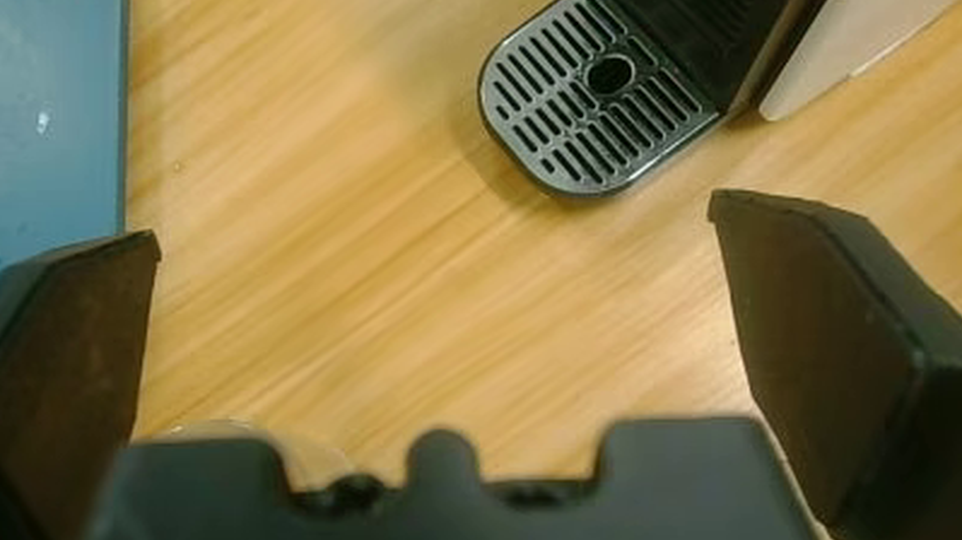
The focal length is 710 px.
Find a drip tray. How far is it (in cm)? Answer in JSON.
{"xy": [584, 102], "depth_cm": 29.6}
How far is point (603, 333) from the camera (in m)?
0.297
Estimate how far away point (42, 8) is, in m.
0.369
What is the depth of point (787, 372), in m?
0.099
